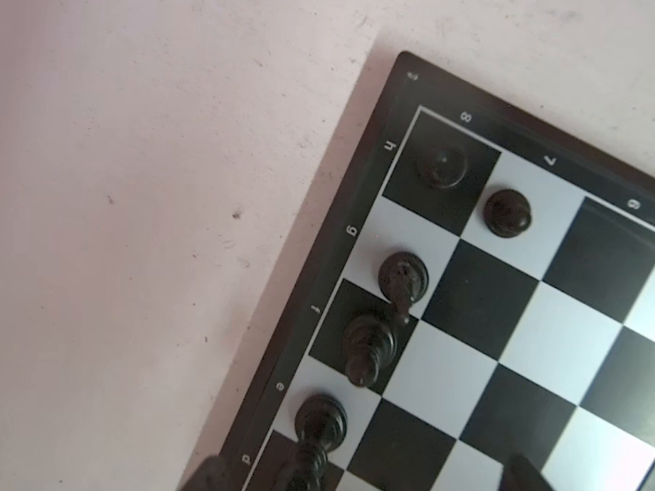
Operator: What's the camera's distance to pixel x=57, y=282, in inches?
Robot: It's roughly 8.7 inches from the lens.
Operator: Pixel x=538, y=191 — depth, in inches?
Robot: It's about 6.3 inches away.
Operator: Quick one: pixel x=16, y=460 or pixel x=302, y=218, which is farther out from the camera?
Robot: Pixel x=16, y=460, by depth.
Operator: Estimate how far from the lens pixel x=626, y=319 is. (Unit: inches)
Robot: Looks like 6.4 inches.
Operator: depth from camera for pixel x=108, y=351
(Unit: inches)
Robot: Estimated at 8.7 inches.
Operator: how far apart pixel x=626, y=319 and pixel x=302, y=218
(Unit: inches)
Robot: It's about 4.9 inches.
